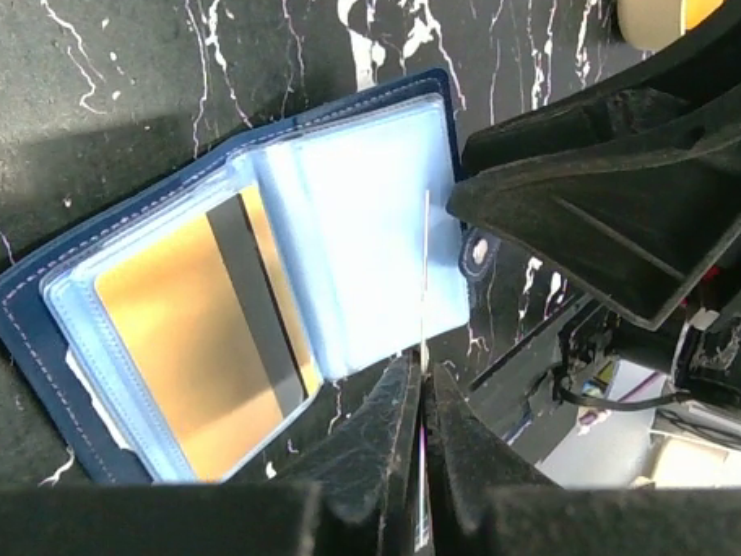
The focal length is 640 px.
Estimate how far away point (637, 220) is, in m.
0.201
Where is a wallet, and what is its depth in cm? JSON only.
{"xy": [177, 327], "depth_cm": 17.8}
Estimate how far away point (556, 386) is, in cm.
47.8
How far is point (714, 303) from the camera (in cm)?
20.1
